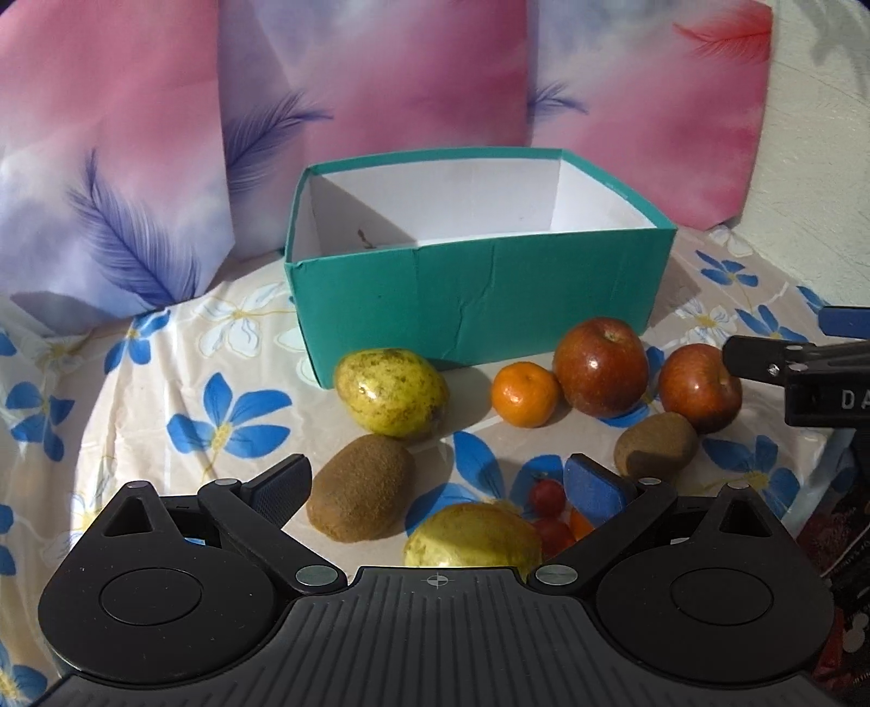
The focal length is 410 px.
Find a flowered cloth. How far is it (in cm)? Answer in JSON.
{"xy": [191, 394], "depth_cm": 28.9}
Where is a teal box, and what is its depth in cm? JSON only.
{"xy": [463, 256], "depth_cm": 23.1}
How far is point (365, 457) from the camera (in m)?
0.210
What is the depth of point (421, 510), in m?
0.227
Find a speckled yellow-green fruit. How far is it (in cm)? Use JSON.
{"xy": [394, 394], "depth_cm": 22.3}
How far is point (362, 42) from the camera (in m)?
0.339
